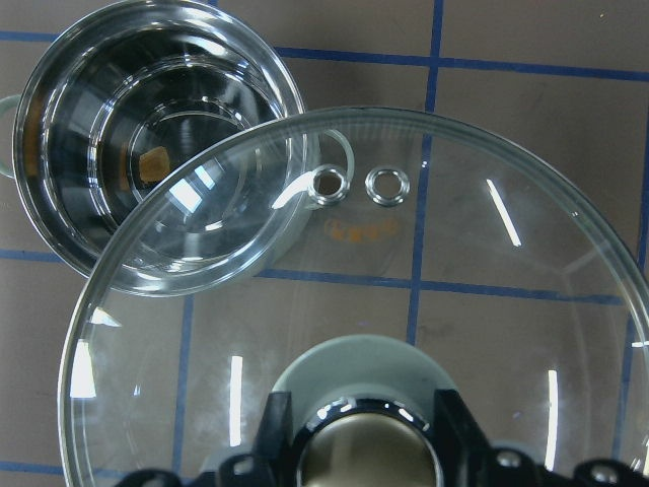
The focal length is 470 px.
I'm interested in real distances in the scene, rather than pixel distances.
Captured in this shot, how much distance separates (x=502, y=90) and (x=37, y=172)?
44.8 cm

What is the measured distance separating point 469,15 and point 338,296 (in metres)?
0.325

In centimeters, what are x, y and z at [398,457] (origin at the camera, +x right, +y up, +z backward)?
(1.8, -5.8, -12.5)

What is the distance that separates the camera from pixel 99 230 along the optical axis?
0.421 meters

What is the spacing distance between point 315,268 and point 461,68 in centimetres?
26.8

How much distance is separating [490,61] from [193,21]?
0.303 metres

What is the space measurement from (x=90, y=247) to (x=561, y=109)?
0.479 meters

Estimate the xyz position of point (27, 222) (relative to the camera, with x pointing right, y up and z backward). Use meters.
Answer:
(-0.331, 0.019, -0.511)

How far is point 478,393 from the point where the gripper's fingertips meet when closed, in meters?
0.363

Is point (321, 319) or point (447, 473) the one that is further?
point (321, 319)

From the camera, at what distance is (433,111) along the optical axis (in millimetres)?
497

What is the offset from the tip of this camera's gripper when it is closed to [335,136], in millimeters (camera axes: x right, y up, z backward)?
(-9, 104, -39)

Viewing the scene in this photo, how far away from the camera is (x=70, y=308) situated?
0.511 m

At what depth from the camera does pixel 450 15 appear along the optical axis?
1.619 feet

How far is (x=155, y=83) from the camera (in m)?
0.445

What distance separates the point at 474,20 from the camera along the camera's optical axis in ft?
1.618

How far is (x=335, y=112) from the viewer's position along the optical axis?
0.624 ft

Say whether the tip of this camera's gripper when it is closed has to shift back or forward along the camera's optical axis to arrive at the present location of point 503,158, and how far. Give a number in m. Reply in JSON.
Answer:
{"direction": "forward", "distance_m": 0.031}

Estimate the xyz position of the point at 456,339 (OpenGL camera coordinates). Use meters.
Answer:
(0.132, -0.104, -0.492)

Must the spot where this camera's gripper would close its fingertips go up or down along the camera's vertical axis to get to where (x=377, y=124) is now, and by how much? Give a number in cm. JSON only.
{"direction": "up", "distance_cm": 10.8}

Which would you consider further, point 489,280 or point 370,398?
point 489,280

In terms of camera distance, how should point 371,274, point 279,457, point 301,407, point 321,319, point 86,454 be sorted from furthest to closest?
point 371,274
point 321,319
point 86,454
point 301,407
point 279,457

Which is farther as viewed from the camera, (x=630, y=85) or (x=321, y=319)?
(x=630, y=85)

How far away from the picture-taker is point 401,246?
0.479m

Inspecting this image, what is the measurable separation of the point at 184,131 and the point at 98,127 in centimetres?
7.8

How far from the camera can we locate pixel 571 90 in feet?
1.617

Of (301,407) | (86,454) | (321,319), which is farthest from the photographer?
(321,319)
